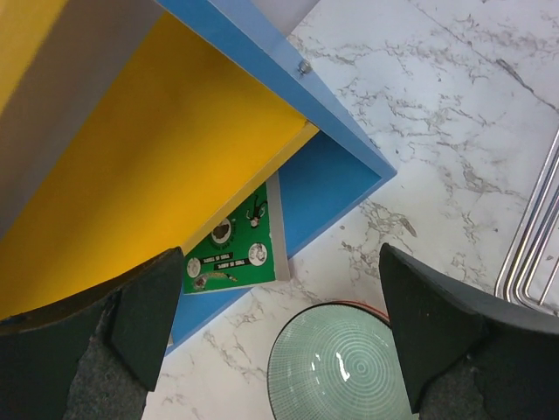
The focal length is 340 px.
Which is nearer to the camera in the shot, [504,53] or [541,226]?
[541,226]

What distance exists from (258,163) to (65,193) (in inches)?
9.73

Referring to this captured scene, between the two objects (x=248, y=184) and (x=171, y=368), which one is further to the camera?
(x=171, y=368)

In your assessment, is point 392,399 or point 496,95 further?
point 496,95

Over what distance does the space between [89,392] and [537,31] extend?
353 millimetres

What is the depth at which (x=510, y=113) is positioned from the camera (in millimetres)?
264

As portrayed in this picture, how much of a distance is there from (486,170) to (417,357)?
21.2 centimetres

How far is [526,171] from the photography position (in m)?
0.251

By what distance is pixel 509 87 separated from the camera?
267mm

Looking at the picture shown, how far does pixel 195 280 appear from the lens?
37.7cm

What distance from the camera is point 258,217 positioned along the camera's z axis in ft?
1.112

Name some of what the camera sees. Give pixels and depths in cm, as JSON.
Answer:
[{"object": "table", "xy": [437, 105], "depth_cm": 29.6}, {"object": "green bowl", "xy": [336, 368], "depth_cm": 27.4}, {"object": "blue shelf", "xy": [341, 187], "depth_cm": 32.1}]

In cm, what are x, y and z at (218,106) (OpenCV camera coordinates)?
(-4.6, -7.3, 23.7)

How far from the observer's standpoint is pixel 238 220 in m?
0.354

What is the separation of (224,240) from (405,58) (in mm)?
252

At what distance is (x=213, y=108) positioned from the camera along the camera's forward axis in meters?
0.240

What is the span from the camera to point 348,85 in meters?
0.349

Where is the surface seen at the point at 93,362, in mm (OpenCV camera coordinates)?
(-45, 36, 80)
